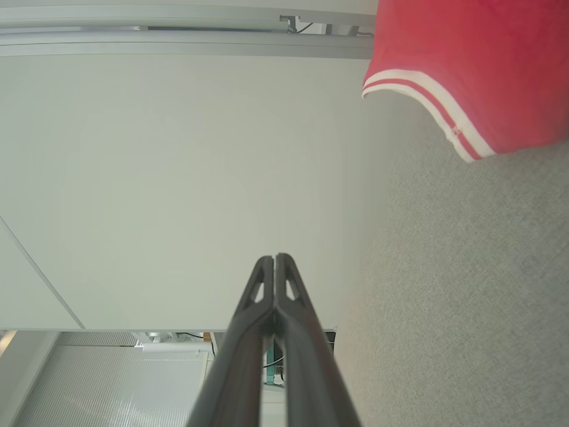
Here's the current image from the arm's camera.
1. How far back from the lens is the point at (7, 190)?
~680 millimetres
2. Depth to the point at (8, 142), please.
~620 millimetres
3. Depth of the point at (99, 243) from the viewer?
~776 millimetres
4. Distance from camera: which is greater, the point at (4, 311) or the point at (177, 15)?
the point at (4, 311)
